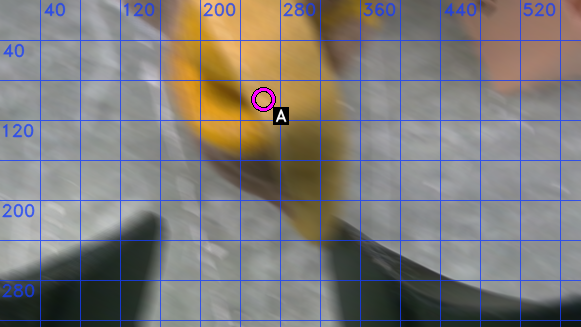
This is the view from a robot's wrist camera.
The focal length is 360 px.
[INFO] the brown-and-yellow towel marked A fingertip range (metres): 0.087
